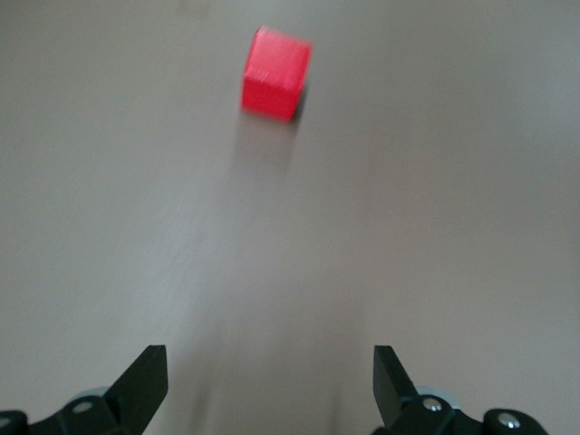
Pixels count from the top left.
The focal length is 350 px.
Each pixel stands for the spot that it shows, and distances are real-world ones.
distance from the spot at (18, 227) to the spot at (369, 159) is roughly 29.1 centimetres
distance from the spot at (93, 90) to the spot at (21, 68) is roughly 5.9 centimetres
distance from the spot at (150, 392) to the spot at (239, 256) is roughly 15.1 centimetres
The camera sees the spot at (253, 18) at a depth of 36.1 centimetres.
The distance from the camera to the spot at (150, 392) is 13.4 centimetres.
The additional distance from the camera to the spot at (369, 159), beyond the spot at (239, 256), is 5.4 centimetres.
Of the two, the spot at (18, 227) and the spot at (93, 90), the farther is the spot at (93, 90).
The z-distance from the camera to the spot at (21, 68) is 29.2 centimetres.
